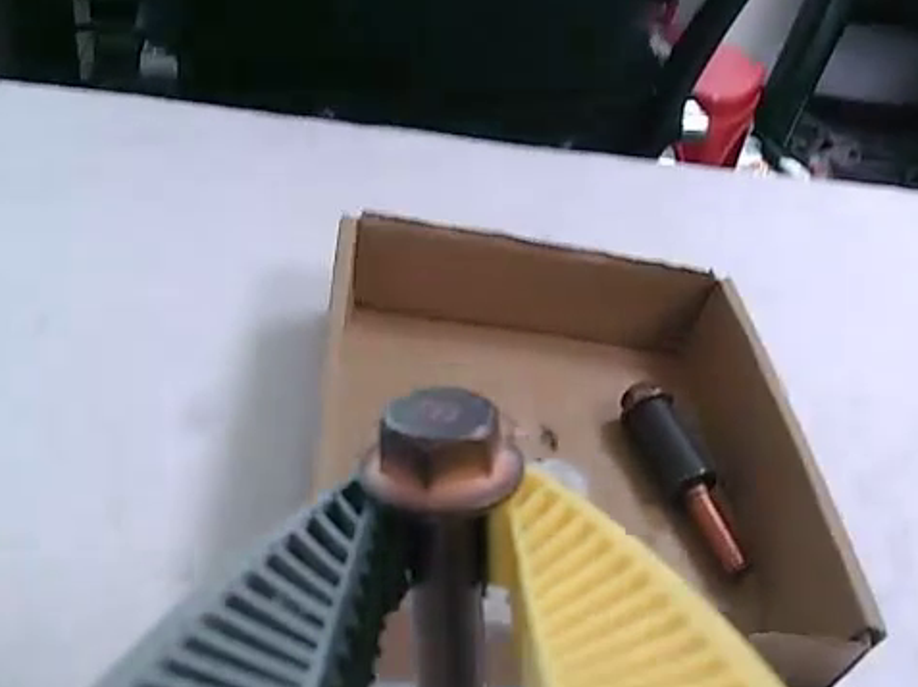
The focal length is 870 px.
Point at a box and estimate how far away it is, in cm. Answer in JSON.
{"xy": [545, 328], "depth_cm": 34.6}
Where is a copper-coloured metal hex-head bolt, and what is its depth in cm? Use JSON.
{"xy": [443, 466], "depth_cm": 10.3}
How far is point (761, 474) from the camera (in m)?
0.285
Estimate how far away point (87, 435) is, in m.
0.265
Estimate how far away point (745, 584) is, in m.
0.274
